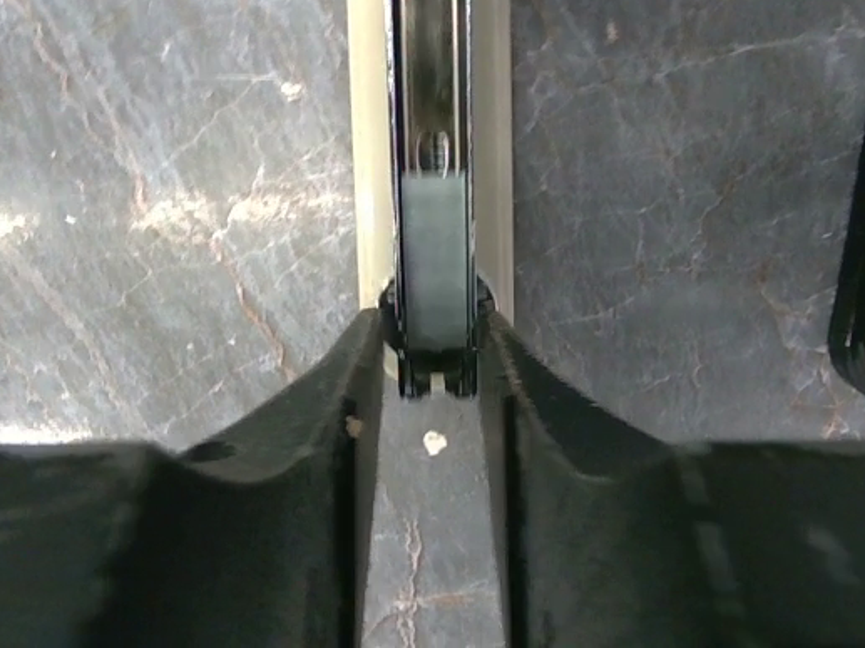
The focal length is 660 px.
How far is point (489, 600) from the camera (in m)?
0.191
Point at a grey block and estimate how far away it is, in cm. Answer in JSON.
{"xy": [439, 246], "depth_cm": 13.2}
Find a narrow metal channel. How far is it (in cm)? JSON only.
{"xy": [429, 46], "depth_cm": 11.9}
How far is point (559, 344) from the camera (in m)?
0.166
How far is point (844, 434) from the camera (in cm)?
16.9
